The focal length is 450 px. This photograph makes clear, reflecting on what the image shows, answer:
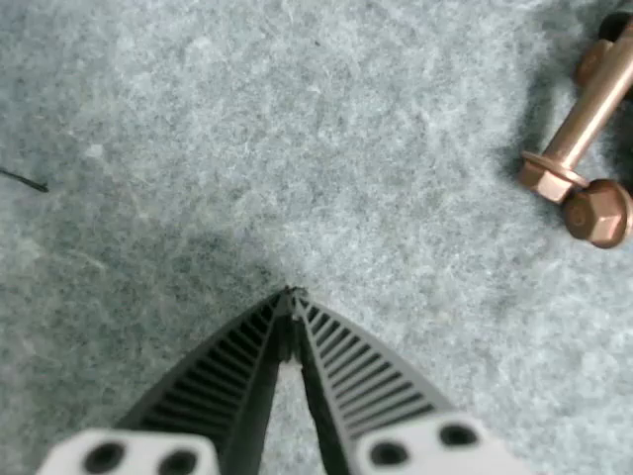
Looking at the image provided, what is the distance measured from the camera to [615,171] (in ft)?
0.441

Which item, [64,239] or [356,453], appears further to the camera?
[64,239]

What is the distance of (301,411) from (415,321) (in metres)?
0.042

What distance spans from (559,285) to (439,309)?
0.036m

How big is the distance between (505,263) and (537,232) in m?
0.013

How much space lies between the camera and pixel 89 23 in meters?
0.136

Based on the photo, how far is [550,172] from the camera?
5.08 inches

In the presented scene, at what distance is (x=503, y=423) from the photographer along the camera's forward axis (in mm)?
128

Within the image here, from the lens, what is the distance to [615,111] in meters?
0.135

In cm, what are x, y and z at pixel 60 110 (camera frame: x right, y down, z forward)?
(-7.6, -3.8, 13.3)

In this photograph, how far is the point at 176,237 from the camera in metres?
0.131

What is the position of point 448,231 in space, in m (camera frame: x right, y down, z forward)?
(0.039, -0.002, 0.130)

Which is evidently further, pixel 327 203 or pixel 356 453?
pixel 327 203

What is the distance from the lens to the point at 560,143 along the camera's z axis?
12.9cm

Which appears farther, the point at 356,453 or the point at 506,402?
the point at 506,402

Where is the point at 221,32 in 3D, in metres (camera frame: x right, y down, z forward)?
(-0.028, -0.061, 0.133)

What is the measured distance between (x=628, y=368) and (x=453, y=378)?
5.1cm

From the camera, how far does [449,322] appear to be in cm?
12.9

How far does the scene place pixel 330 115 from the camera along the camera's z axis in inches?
5.14

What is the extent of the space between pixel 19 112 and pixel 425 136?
0.395 feet

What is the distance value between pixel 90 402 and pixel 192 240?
0.054m
